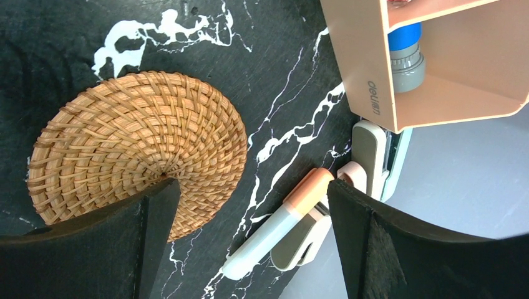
to avoid bumping into the peach plastic slotted rack seen at 475,40, should the gripper go left or right?
Answer:
Left.
As seen in the frame, should the ringed coaster seen at 149,128 be carried up or down to reach the peach plastic slotted rack seen at 475,40?
Answer:
Up.
Compared to the ringed coaster seen at 149,128, is the peach plastic slotted rack seen at 475,40 more to the left or to the right in this photo?
Answer:
Right.
